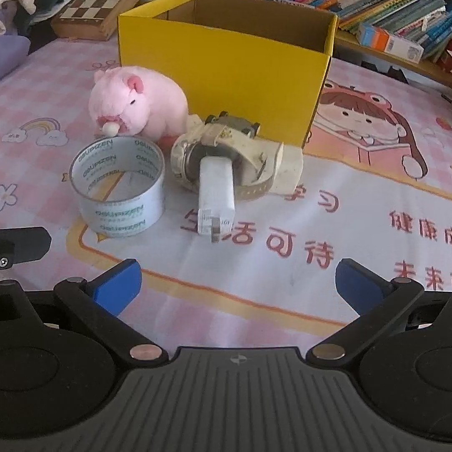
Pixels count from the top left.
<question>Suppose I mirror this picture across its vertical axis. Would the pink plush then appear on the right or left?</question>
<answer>right</answer>
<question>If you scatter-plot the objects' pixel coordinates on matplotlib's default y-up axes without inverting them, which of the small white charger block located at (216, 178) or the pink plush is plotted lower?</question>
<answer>the pink plush</answer>
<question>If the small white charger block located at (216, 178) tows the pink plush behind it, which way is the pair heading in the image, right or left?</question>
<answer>right</answer>
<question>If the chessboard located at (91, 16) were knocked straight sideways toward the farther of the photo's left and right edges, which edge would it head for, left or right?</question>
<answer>right</answer>
